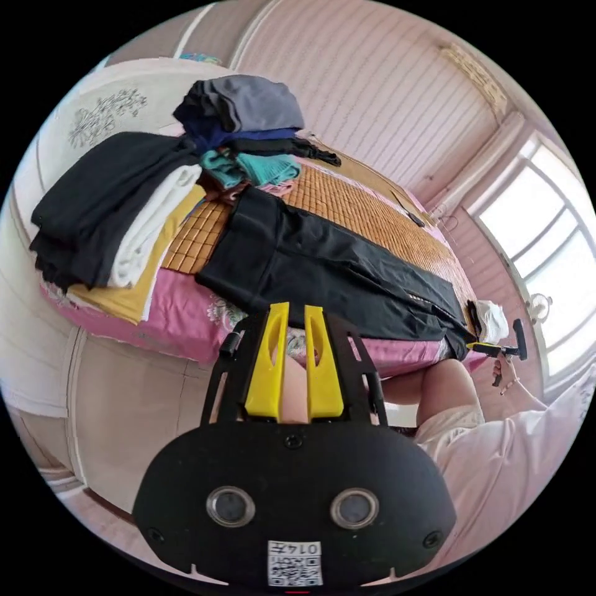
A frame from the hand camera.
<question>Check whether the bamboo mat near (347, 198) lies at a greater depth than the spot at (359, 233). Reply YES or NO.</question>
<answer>YES</answer>
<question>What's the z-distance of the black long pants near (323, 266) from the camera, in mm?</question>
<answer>About 563 millimetres</answer>
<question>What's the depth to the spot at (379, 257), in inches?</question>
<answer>About 28.8 inches</answer>
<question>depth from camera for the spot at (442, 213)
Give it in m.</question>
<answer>About 2.099 metres</answer>
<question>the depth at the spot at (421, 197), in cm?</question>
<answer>About 225.0 centimetres</answer>
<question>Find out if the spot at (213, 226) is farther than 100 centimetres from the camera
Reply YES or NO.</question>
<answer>NO</answer>
